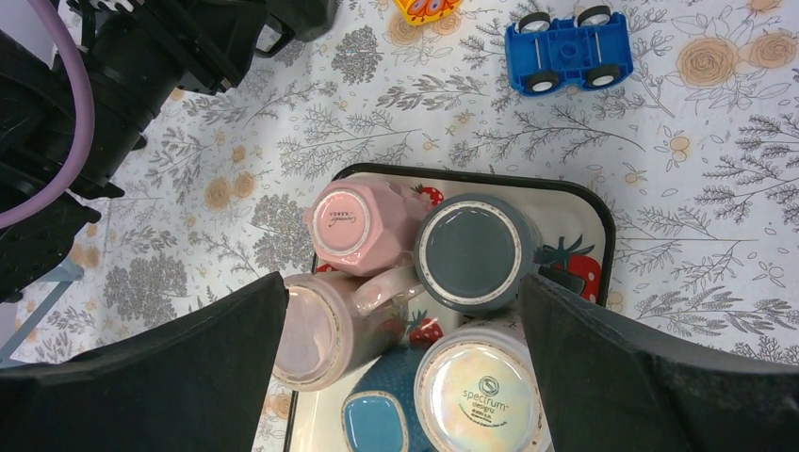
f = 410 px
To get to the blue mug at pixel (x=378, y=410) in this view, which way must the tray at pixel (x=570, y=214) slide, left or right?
left
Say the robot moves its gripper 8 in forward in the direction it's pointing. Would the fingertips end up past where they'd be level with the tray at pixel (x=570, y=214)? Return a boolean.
true
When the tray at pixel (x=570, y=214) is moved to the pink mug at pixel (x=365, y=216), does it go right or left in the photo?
left
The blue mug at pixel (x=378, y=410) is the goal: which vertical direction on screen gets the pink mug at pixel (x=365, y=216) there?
down
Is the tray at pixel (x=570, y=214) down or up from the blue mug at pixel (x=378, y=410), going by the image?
up
